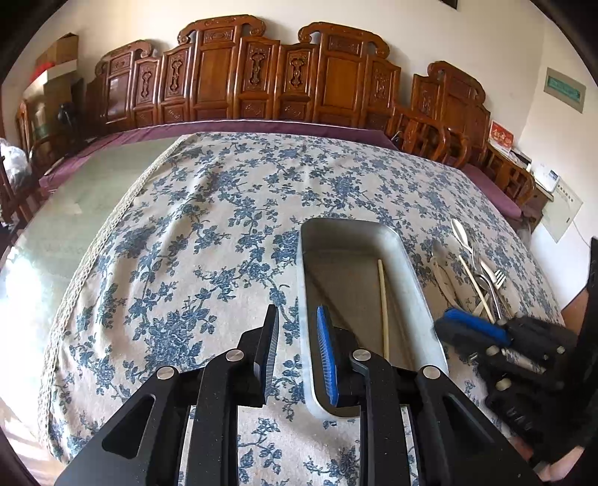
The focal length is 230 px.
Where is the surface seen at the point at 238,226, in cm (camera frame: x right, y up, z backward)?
(-8.6, 4.0, -31.9)

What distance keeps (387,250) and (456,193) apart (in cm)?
43.9

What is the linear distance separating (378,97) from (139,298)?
1408 mm

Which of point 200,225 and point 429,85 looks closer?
point 200,225

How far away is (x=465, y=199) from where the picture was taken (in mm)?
507

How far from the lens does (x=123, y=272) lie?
0.775ft

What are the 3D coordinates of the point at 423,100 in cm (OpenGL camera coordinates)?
(77.1, 94.9, -102.7)

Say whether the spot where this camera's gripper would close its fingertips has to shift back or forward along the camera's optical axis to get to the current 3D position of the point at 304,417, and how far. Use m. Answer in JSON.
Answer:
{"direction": "forward", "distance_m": 0.035}

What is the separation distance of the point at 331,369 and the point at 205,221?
30.0 cm

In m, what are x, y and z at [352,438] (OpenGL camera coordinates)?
(0.048, -0.165, -0.153)

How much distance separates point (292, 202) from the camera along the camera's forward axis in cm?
37.1

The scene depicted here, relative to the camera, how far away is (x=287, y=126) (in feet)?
3.31

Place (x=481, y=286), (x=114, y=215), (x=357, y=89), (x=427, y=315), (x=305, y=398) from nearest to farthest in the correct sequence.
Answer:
1. (x=305, y=398)
2. (x=427, y=315)
3. (x=481, y=286)
4. (x=114, y=215)
5. (x=357, y=89)

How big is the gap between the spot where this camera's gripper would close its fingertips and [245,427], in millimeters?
124

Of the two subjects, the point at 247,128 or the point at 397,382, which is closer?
the point at 397,382

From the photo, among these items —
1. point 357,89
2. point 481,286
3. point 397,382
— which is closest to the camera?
point 397,382

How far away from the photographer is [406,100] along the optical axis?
1.07 metres

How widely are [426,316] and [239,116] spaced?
1.30 meters

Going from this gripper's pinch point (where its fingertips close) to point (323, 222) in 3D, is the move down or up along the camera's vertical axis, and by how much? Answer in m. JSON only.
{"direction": "up", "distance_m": 0.072}

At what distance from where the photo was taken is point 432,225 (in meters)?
0.39

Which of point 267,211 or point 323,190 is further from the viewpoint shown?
point 323,190

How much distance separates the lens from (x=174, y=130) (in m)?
0.93

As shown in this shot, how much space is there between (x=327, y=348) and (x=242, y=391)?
0.04 m

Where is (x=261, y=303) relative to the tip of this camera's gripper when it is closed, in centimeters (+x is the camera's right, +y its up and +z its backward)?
(-4.0, -1.8, -11.1)

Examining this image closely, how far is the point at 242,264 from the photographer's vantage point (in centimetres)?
27.4

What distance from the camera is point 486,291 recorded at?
28.1 cm

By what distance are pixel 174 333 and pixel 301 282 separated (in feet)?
0.47
